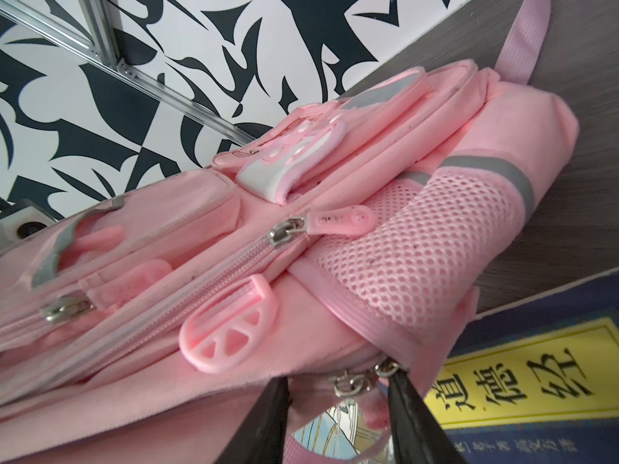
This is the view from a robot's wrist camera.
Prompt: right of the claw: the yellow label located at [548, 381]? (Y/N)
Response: Y

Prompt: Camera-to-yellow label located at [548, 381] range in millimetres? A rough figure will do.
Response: 116 mm

